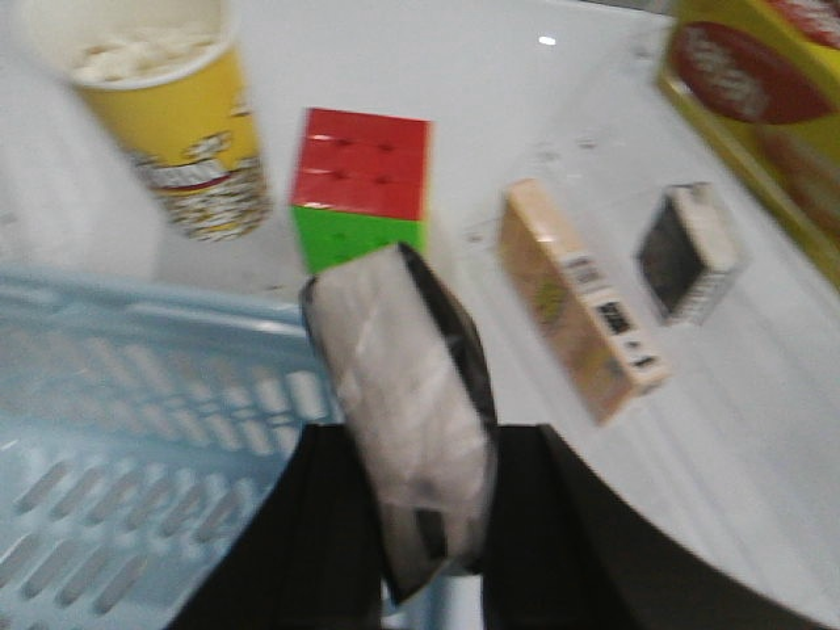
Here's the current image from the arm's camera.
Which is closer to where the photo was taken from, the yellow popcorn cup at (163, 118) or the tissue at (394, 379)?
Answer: the tissue
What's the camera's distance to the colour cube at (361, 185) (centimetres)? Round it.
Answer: 30 centimetres
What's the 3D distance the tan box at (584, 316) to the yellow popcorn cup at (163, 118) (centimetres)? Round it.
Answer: 27 centimetres
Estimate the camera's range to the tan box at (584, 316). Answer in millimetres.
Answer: 397 millimetres
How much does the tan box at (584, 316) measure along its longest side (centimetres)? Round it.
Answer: 15 centimetres
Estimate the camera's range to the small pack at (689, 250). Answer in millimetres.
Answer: 355 millimetres
